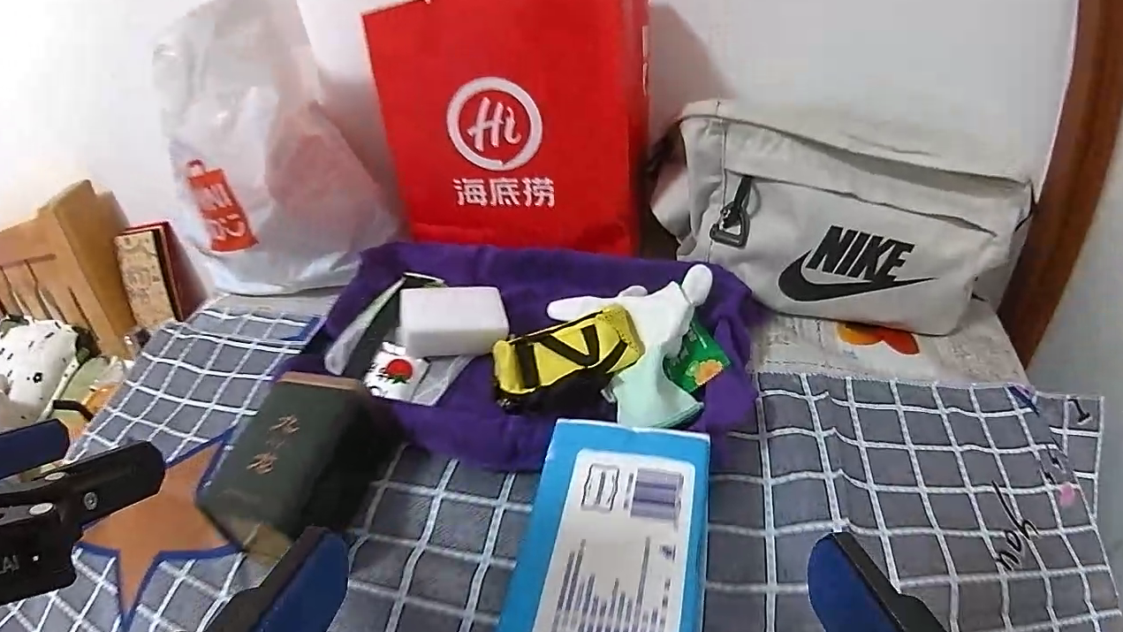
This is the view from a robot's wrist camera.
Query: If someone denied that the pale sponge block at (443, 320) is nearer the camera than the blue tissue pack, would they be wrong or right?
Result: Right
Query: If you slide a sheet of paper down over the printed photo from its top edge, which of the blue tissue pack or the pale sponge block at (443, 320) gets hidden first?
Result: The pale sponge block
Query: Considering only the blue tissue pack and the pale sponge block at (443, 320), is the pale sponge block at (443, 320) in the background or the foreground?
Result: The background
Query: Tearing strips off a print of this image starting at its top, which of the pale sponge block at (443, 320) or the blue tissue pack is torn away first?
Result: The pale sponge block
